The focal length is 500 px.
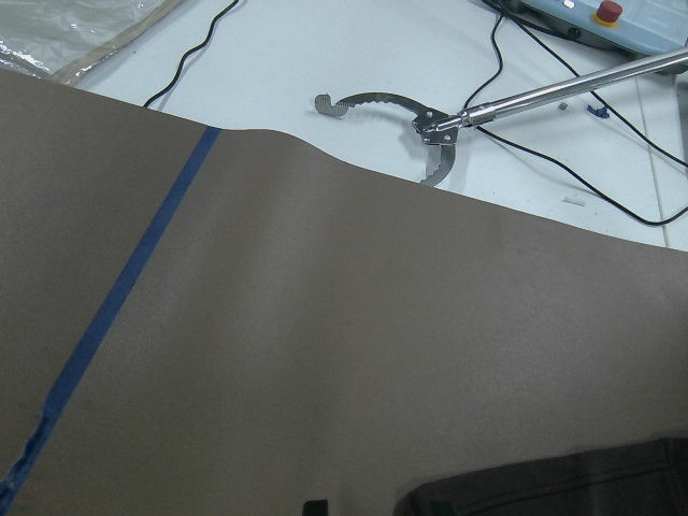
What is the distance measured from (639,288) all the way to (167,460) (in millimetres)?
292

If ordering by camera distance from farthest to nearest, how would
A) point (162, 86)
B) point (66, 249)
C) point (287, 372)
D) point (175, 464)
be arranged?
point (162, 86)
point (66, 249)
point (287, 372)
point (175, 464)

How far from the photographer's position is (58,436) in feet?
0.727

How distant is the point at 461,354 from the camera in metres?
0.274

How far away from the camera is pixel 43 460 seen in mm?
216

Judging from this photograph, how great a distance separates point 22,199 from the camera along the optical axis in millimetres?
288

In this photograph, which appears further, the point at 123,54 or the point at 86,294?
the point at 123,54

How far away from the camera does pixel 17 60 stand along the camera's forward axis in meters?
0.488

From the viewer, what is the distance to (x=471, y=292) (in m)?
0.298

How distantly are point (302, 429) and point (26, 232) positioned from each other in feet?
0.614

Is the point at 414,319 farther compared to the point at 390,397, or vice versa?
the point at 414,319

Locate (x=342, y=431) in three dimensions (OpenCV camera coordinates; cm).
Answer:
(-0.1, 8.2, 24.1)

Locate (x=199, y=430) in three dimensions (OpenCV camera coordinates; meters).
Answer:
(-0.067, 0.079, 0.232)

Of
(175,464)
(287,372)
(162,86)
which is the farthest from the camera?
(162,86)

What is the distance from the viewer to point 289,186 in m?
0.322

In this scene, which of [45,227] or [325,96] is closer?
[45,227]

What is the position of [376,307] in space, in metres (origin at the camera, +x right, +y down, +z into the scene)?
(0.018, 0.027, 0.282)

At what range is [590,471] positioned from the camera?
0.248 m

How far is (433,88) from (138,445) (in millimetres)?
493

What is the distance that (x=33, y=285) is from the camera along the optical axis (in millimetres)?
260

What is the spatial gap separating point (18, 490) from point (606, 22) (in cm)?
76.9

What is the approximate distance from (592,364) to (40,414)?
0.284 metres

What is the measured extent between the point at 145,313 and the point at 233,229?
0.230 feet
